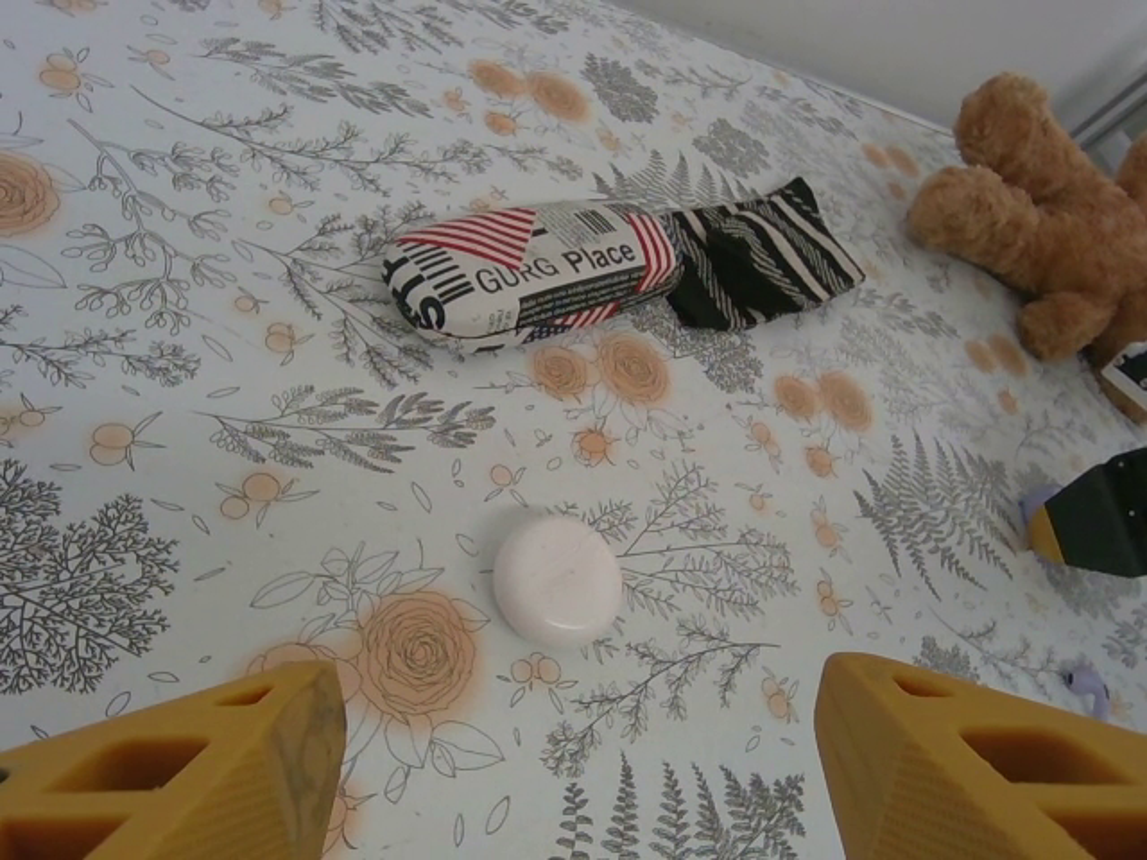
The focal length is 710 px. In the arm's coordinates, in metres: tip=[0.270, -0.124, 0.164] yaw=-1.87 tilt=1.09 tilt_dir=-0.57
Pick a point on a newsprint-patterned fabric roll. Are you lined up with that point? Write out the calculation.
Newsprint-patterned fabric roll: pixel (529, 269)
Where the gripper would land if it went straight down: (353, 806)
Gap right in the image: about 0.035 m
Gap up in the image: about 0.200 m
Image right, in the arm's axes = (cos(yaw), sin(yaw)) = (cos(-1.87), sin(-1.87)) = (-0.295, -0.956)
Image up, in the arm's axes = (-sin(yaw), cos(yaw)) = (0.956, -0.295)
Move = gap right * image right + gap up * image up = 0.035 * (-0.295, -0.956) + 0.200 * (0.956, -0.295) = (0.181, -0.092) m
New position = tip + move = (0.270, -0.124) + (0.181, -0.092) = (0.451, -0.216) m
Length of the move = sqrt(0.181^2 + (-0.092)^2) = 0.203 m
Lined up (within 0.02 m)? 0.203 >= 0.02, so no
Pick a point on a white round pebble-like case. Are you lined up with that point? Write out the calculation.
White round pebble-like case: pixel (558, 577)
Where the gripper would land if it went straight down: (353, 806)
Gap right in the image: about 0.057 m
Gap up in the image: about 0.073 m
Image right, in the arm's axes = (cos(yaw), sin(yaw)) = (cos(-1.87), sin(-1.87)) = (-0.295, -0.956)
Image up, in the arm's axes = (-sin(yaw), cos(yaw)) = (0.956, -0.295)
Move = gap right * image right + gap up * image up = 0.057 * (-0.295, -0.956) + 0.073 * (0.956, -0.295) = (0.053, -0.076) m
New position = tip + move = (0.270, -0.124) + (0.053, -0.076) = (0.323, -0.200) m
Length of the move = sqrt(0.053^2 + (-0.076)^2) = 0.093 m
Lined up (within 0.02 m)? 0.093 >= 0.02, so no
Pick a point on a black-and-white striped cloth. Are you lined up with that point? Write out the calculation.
Black-and-white striped cloth: pixel (762, 260)
Where the gripper would land if it went straight down: (353, 806)
Gap right in the image: about 0.190 m
Gap up in the image: about 0.294 m
Image right, in the arm's axes = (cos(yaw), sin(yaw)) = (cos(-1.87), sin(-1.87)) = (-0.295, -0.956)
Image up, in the arm's axes = (-sin(yaw), cos(yaw)) = (0.956, -0.295)
Move = gap right * image right + gap up * image up = 0.190 * (-0.295, -0.956) + 0.294 * (0.956, -0.295) = (0.225, -0.268) m
New position = tip + move = (0.270, -0.124) + (0.225, -0.268) = (0.495, -0.392) m
Length of the move = sqrt(0.225^2 + (-0.268)^2) = 0.350 m
Lined up (within 0.02 m)? 0.350 >= 0.02, so no
